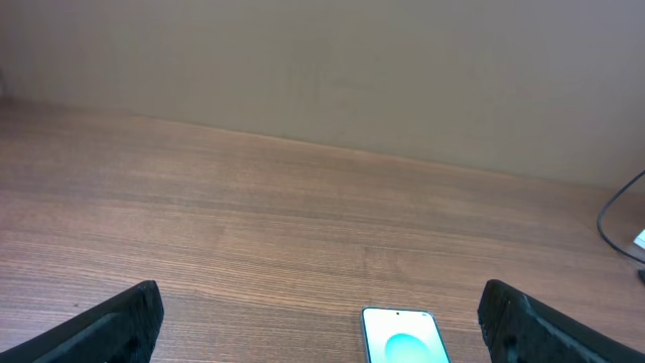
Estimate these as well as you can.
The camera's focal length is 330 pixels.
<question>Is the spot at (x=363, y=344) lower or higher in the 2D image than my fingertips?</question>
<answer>lower</answer>
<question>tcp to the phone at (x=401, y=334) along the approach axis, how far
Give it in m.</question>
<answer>0.124 meters</answer>
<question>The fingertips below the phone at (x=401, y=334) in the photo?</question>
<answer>no</answer>
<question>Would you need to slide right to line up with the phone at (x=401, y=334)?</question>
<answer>yes</answer>
